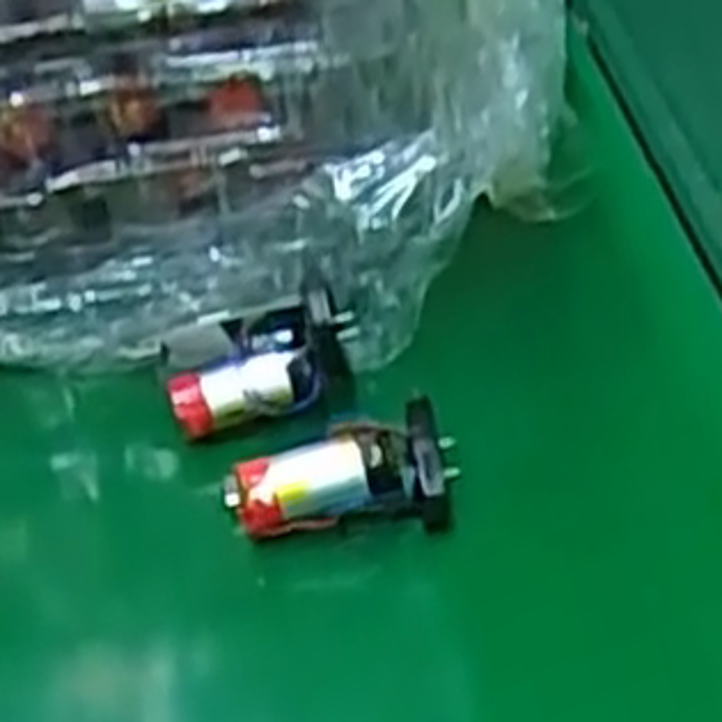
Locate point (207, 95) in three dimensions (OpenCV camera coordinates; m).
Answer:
(-0.038, -0.065, 0.408)

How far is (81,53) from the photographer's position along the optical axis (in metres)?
0.382

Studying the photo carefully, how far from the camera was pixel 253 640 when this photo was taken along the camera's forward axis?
58.2 centimetres

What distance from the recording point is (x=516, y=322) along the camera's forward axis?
522 mm

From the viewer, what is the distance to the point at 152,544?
47.3cm

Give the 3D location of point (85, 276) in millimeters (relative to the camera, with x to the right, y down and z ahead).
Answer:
(-72, -22, 431)

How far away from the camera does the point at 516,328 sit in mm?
525

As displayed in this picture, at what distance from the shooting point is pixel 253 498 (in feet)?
1.244

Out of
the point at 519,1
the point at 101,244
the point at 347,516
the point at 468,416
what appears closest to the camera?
the point at 347,516

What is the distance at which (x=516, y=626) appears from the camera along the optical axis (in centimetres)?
59.5

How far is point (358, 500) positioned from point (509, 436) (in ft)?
0.603

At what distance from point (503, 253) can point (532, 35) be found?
67mm

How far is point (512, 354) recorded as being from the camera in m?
0.532

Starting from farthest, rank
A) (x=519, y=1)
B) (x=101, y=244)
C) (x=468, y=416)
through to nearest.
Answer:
(x=468, y=416) → (x=519, y=1) → (x=101, y=244)

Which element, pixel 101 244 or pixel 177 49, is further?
pixel 101 244

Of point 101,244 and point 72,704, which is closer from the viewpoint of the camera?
point 101,244

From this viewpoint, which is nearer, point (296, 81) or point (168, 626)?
point (296, 81)

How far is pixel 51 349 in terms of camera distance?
43.2 cm

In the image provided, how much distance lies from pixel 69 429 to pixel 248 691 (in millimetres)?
180

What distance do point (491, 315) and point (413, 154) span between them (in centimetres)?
12.6

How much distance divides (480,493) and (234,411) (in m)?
0.183

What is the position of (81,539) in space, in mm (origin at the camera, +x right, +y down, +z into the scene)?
(-80, 51, 468)

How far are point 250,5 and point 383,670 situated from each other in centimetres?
29.6
